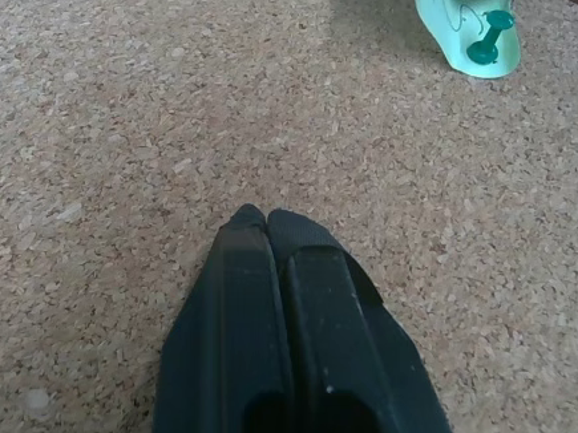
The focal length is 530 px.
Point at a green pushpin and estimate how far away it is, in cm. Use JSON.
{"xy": [481, 51], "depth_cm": 14.1}
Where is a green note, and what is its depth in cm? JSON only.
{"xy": [452, 13], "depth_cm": 14.5}
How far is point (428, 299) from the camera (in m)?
0.101
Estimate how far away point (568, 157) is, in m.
0.125
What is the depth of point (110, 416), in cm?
8.5
